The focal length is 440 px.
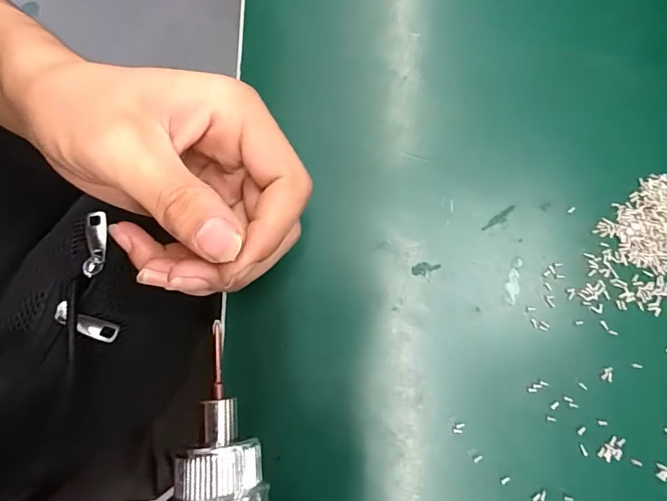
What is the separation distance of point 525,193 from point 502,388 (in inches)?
3.79

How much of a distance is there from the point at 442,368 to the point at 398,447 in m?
0.04

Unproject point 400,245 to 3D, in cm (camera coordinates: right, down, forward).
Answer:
(3.5, -0.3, 22.2)

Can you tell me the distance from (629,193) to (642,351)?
0.08 meters

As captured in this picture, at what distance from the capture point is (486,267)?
217mm

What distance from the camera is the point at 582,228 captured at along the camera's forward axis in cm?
21.4

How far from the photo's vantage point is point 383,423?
215 millimetres

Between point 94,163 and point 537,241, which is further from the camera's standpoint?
point 537,241

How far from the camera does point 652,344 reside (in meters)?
0.21

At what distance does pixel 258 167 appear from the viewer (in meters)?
0.16

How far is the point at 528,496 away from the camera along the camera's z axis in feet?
0.67

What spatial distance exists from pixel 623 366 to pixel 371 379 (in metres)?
0.12

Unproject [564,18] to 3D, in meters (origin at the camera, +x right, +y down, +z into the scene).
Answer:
(0.131, -0.130, 0.227)

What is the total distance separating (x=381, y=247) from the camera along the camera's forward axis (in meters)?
0.22

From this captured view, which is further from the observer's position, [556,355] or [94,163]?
[556,355]

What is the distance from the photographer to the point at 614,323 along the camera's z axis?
0.21 metres

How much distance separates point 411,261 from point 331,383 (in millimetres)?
71

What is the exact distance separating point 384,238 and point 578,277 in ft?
0.32

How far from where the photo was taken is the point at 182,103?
0.527ft

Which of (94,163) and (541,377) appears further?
(541,377)

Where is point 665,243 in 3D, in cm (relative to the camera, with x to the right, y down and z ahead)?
(16.6, -0.4, 20.8)
